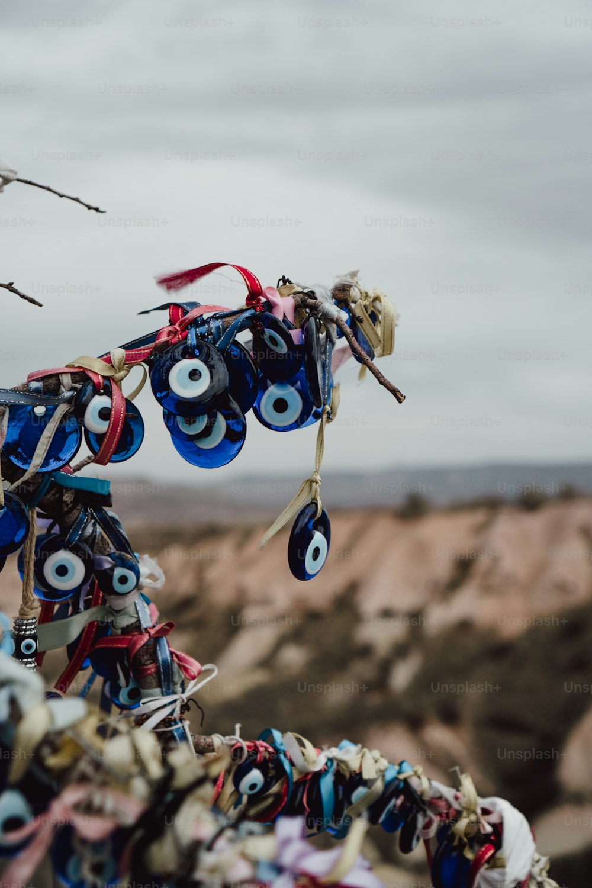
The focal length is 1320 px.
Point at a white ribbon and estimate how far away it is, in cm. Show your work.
Pixel: (170, 701)
Endpoints: (124, 716), (216, 671)
Size in the image = sqrt((216 - 124)**2 + (716 - 671)**2) = 102 px
Physical size ~ 8.8 cm
Distance = focal length * physical size / size in the image = 1320 * 8.8 / 102 = 113.9 cm
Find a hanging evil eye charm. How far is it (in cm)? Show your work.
Pixel: (313, 360)
Endpoints: (309, 317), (317, 406)
Size in the image = sqrt((317 - 309)**2 + (406 - 317)**2) = 89 px
Physical size ~ 7.4 cm
Distance = focal length * physical size / size in the image = 1320 * 7.4 / 89 = 109.8 cm
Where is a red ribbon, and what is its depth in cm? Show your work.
Pixel: (81, 646)
Endpoints: (62, 692), (97, 584)
Size in the image = sqrt((97 - 62)**2 + (692 - 584)**2) = 114 px
Physical size ~ 10.0 cm
Distance = focal length * physical size / size in the image = 1320 * 10.0 / 114 = 115.8 cm
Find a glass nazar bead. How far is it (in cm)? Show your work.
Pixel: (189, 377)
Endpoints: (166, 408), (213, 346)
Size in the image = sqrt((213 - 166)**2 + (408 - 346)**2) = 78 px
Physical size ~ 6.2 cm
Distance = focal length * physical size / size in the image = 1320 * 6.2 / 78 = 104.9 cm
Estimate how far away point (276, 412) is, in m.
1.11
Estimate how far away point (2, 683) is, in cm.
75.5
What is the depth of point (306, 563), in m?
1.11
